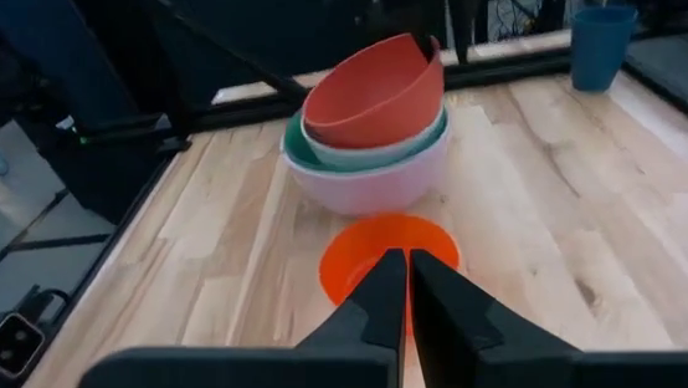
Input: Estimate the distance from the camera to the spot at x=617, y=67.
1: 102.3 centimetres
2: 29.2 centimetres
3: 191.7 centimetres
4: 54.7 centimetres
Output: 4
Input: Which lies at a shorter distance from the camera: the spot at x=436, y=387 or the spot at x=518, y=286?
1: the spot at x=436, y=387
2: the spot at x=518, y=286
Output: 1
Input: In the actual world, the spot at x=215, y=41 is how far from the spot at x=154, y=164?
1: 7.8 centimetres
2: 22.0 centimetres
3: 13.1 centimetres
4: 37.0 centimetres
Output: 2
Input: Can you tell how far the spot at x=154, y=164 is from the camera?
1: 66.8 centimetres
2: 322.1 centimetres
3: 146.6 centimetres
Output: 1
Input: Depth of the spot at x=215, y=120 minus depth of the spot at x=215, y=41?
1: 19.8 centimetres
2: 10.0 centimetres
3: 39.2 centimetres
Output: 2
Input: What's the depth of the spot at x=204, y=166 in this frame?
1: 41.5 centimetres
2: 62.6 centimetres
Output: 2
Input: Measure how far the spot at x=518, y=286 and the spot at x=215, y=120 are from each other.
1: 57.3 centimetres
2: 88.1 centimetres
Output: 1
